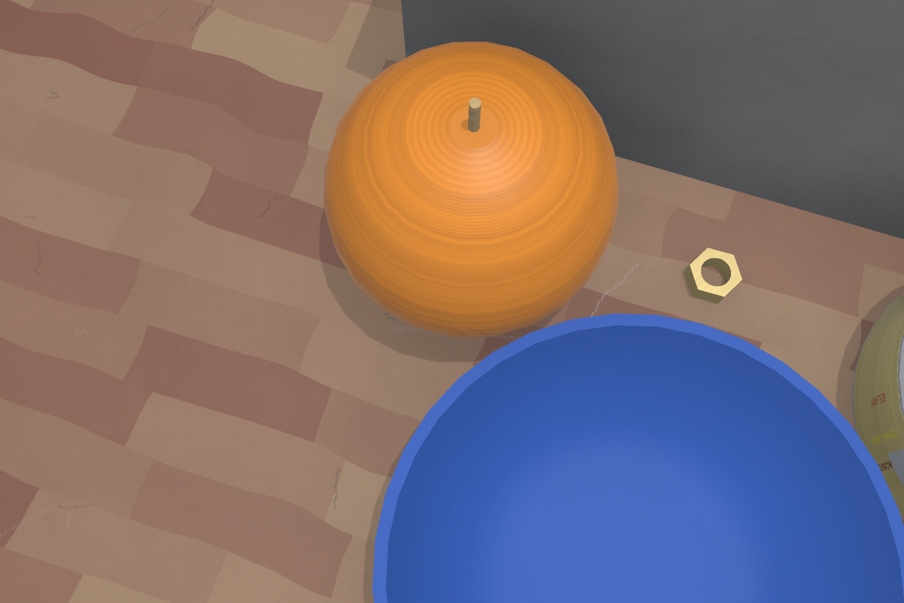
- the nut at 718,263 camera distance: 25 centimetres
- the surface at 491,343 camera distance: 25 centimetres
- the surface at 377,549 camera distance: 20 centimetres
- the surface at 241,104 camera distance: 27 centimetres
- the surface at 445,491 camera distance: 22 centimetres
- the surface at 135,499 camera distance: 24 centimetres
